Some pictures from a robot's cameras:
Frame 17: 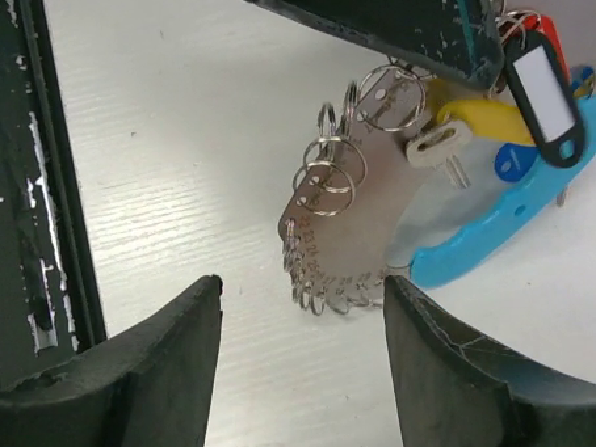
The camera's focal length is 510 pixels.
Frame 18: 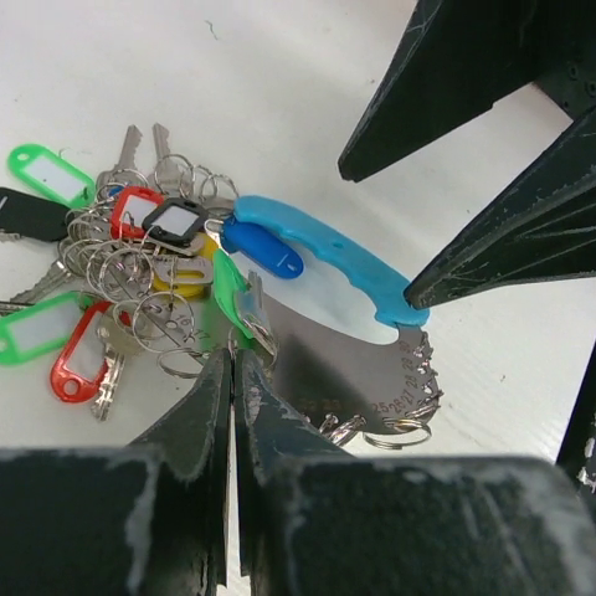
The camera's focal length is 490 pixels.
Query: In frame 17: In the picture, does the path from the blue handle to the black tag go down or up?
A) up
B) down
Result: A
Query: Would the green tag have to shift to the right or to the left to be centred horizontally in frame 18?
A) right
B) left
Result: A
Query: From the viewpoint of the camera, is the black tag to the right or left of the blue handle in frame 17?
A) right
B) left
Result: A
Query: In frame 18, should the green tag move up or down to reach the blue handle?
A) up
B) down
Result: B
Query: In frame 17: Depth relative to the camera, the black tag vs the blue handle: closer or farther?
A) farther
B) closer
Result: B
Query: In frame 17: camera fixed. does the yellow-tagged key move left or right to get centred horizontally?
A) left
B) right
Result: A
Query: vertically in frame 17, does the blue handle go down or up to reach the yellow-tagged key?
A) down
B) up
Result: B
